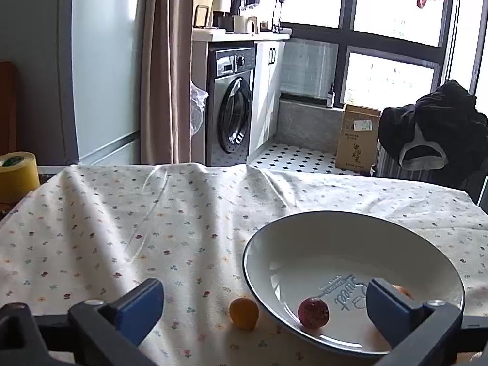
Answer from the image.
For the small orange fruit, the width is 2.5 cm.
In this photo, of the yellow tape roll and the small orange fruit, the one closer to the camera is the small orange fruit.
